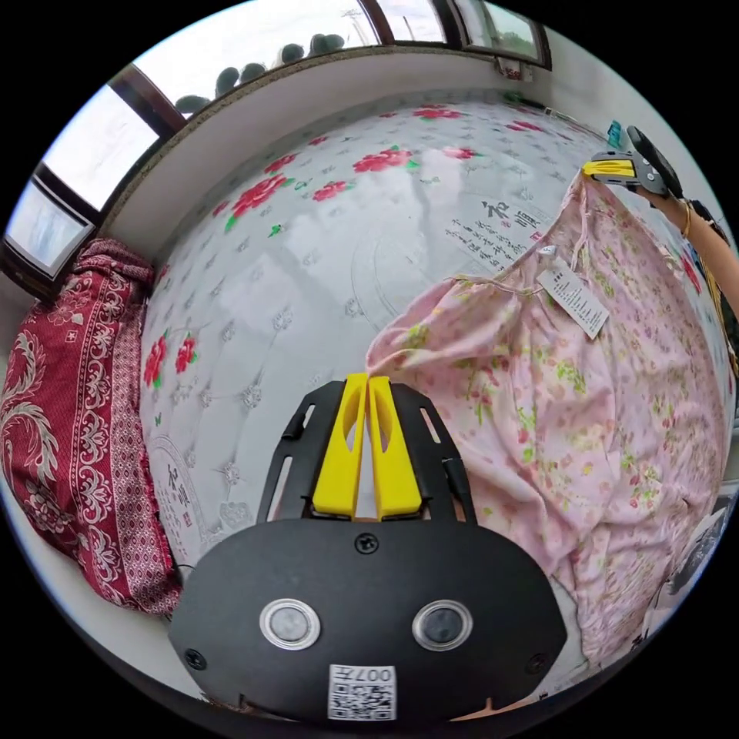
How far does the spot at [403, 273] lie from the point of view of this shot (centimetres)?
24.2

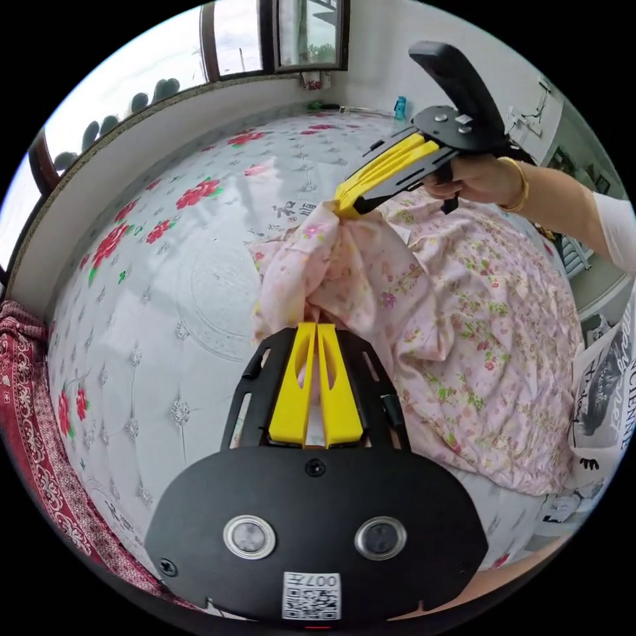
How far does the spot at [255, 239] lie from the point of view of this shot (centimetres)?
27.4

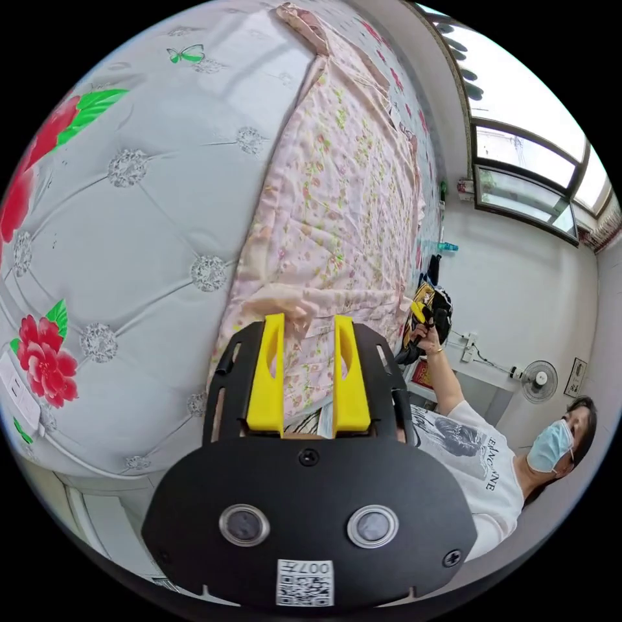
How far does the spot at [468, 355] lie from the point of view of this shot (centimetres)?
148.9

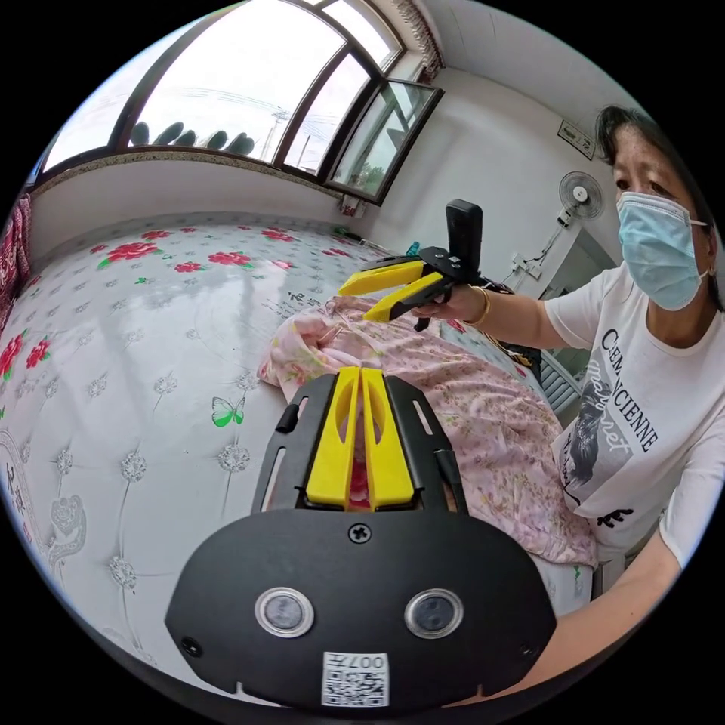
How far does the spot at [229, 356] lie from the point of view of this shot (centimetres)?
26.8

